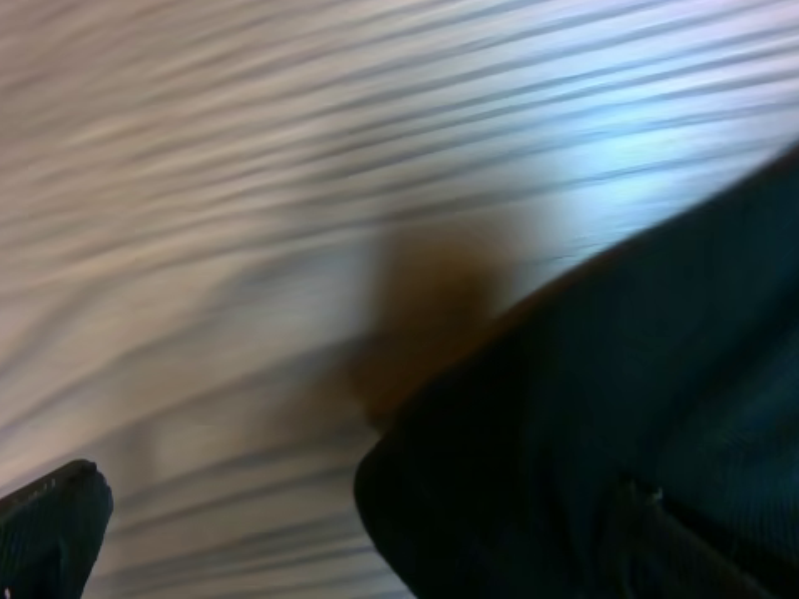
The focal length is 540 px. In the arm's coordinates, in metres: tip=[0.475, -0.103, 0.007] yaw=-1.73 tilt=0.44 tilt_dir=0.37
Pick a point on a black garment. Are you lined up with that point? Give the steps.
Black garment: pixel (673, 389)
Going straight down, the gripper lands at: (361, 464)
Offset right in the image ≈ 0.056 m
Offset up in the image ≈ 0.019 m
Image right, in the arm's axes = (cos(yaw), sin(yaw)) = (cos(-1.73), sin(-1.73)) = (-0.159, -0.987)
Image up, in the arm's axes = (-sin(yaw), cos(yaw)) = (0.987, -0.159)
Move = offset right · image right + offset up · image up = 0.056 · (-0.159, -0.987) + 0.019 · (0.987, -0.159) = (0.010, -0.058) m
New position = tip + move = (0.475, -0.103) + (0.010, -0.058) = (0.485, -0.161) m
Distance to move = √(0.010² + (-0.058)²) = 0.059 m
Lined up (within 0.02 m)? 0.059 ≥ 0.02, so no
